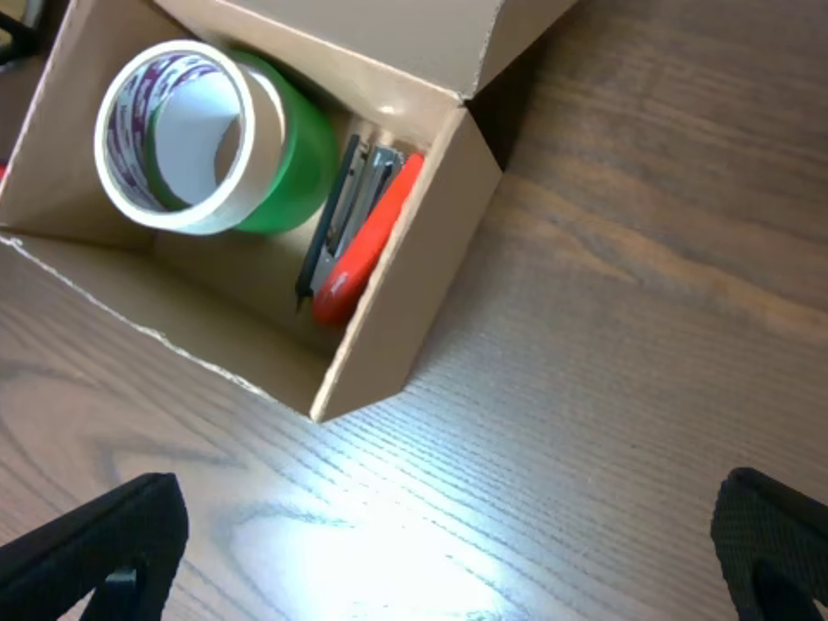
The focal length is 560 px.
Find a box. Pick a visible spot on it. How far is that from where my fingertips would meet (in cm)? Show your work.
Where the fingertips would meet: at (443, 513), depth ≈ 9.5 cm
Box: at (390, 59), depth ≈ 20.9 cm
Ahead = object depth - fingertip depth = 20.9 - 9.5 = 11.4 cm
Right of the fingertips ≈ -2.0 cm
Down from the fingertips ≈ -12.8 cm
Straight-line distance = √(ahead² + right² + down²) = √(11.4² + (-2.0)² + (-12.8)²) = 17.3 cm
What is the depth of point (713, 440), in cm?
27.2
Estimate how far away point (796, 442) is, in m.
0.263
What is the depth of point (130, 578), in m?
0.084
